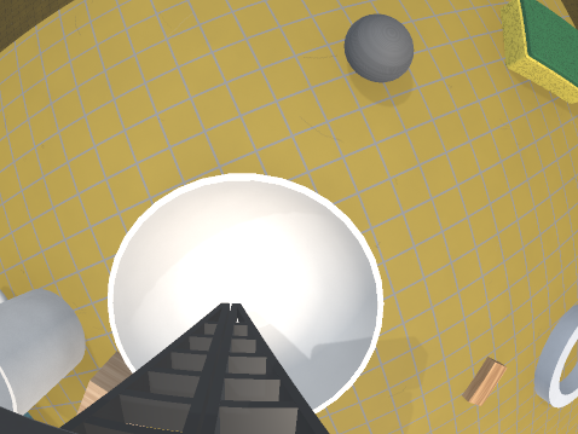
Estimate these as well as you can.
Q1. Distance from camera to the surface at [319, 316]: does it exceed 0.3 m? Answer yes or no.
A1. no

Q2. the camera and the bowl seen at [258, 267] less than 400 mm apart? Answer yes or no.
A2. yes

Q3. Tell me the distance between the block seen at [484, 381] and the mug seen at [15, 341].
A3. 32.4 cm

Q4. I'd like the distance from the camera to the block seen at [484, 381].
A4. 20.7 cm

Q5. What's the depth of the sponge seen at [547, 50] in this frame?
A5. 17.1 cm

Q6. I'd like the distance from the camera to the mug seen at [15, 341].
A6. 12.1 cm

